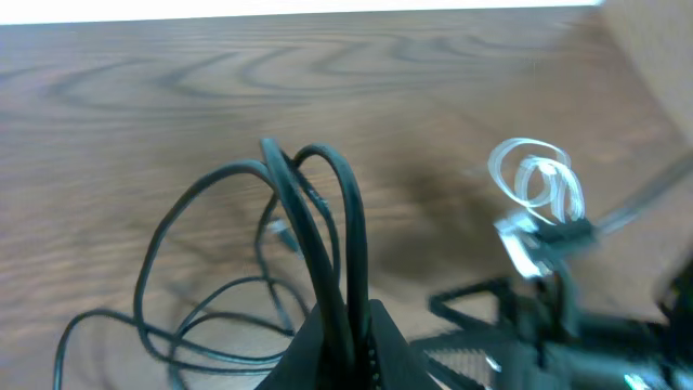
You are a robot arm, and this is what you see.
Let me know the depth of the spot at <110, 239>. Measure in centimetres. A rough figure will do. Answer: Approximately 35 centimetres
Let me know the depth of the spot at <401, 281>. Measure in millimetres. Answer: Approximately 413 millimetres
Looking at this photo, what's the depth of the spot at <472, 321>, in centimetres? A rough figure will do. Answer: Approximately 31 centimetres
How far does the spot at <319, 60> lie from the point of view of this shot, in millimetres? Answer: Approximately 502 millimetres
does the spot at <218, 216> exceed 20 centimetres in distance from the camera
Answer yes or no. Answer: Yes
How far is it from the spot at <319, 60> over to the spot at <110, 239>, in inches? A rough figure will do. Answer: Approximately 14 inches
